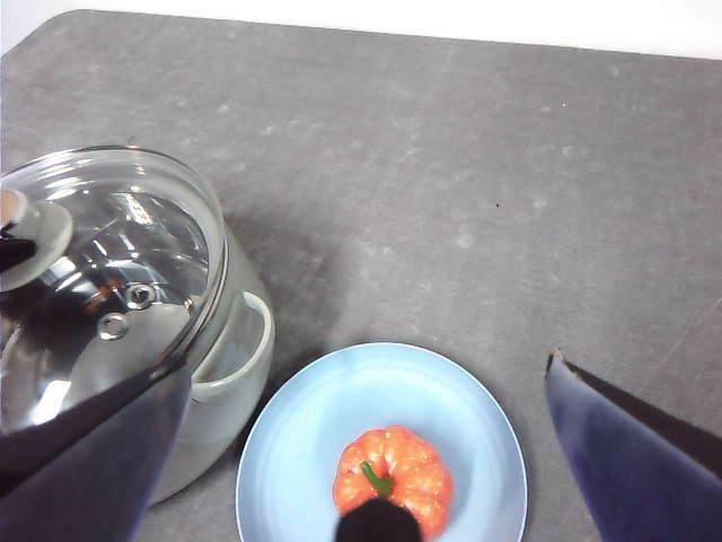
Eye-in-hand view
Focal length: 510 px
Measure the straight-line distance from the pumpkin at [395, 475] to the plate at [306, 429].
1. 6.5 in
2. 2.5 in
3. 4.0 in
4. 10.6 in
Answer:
3
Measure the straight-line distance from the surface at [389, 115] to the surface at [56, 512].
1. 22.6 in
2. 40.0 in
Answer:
1
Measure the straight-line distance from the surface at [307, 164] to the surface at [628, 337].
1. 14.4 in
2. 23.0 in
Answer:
1
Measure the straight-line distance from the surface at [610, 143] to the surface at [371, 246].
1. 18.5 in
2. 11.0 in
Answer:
2
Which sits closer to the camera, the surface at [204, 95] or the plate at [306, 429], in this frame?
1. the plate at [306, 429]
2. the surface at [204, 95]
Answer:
1
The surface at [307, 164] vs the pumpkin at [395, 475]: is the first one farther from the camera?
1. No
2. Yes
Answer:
2
